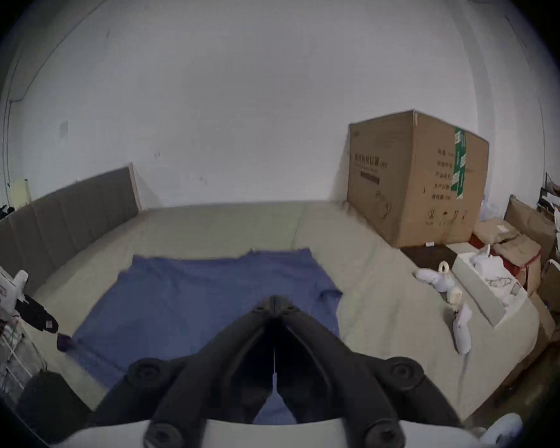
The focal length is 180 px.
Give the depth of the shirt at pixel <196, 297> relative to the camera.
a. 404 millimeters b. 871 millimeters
a
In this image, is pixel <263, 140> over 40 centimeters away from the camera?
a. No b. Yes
b
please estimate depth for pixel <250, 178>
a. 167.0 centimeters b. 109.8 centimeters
b
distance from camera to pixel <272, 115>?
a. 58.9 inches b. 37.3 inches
b
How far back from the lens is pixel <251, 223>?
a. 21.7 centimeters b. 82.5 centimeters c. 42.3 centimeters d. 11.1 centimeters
b
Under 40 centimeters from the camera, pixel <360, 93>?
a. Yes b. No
b
